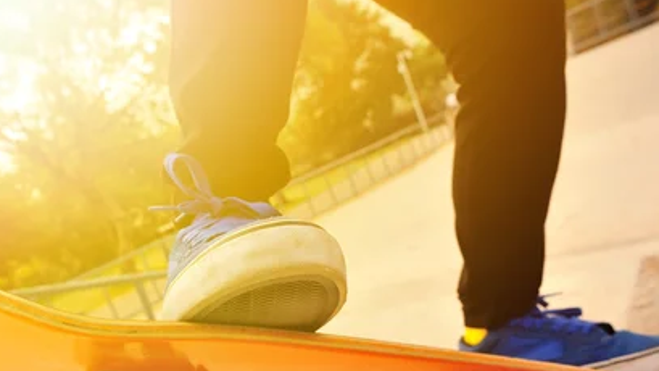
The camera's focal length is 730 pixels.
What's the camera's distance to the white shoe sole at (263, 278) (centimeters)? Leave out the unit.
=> 56.0
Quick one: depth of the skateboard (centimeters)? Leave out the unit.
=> 60.4
